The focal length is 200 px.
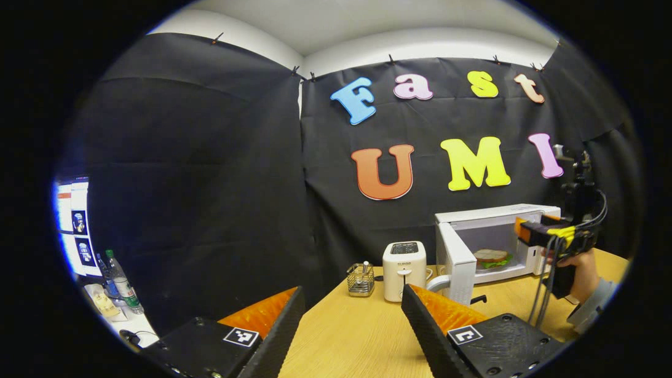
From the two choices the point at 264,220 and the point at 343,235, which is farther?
the point at 343,235

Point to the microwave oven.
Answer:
(494, 217)

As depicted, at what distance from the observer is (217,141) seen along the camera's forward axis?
0.661m

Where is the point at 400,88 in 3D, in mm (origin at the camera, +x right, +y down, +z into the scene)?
(348, -666, 950)

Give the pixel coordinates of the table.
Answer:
(345, 355)

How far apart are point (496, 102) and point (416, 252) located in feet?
3.515

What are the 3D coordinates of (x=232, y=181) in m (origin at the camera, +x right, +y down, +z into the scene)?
(-0.407, -0.040, 0.696)

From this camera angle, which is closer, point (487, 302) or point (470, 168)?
point (487, 302)

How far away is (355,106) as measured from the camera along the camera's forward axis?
1.025 meters

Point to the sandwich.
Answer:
[490,257]

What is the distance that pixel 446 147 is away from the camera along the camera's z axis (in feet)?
2.741

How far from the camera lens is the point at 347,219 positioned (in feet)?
3.133

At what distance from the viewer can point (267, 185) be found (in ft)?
2.700

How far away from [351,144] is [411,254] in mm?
715

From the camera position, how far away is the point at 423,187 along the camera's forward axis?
852 mm

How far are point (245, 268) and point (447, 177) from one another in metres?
0.986

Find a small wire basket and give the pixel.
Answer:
[361,279]

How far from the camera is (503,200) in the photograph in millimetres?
695

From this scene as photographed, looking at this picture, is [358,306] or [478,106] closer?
[358,306]

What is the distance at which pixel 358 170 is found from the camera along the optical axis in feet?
3.166

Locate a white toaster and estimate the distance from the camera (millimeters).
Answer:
(403, 270), 432 millimeters

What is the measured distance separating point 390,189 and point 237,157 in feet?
2.308
